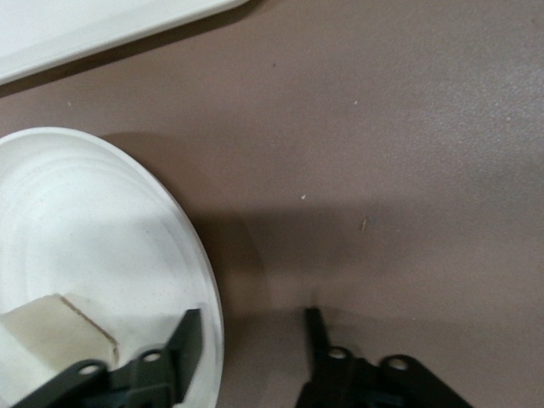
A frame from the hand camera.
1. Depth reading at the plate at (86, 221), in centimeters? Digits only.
18.7
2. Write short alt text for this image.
Black gripper over a white plate holding a pale piece
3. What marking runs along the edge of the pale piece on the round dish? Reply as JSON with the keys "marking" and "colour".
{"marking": "thin line along the edge", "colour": "brown"}
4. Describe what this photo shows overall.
A brownish surface is seen from above, with a round white plate on the left holding a pale, cream-coloured piece of something with a thin brown edge. Part of another white item shows in the top left corner. Two black gripper fingers reach in from the bottom edge.
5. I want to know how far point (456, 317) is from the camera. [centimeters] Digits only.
13.6
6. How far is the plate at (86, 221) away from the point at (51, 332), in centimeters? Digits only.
6.2
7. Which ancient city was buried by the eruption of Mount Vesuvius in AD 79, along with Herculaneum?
Pompeii
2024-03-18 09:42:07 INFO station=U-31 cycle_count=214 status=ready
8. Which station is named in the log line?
U-31
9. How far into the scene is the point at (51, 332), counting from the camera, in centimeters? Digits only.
17.7
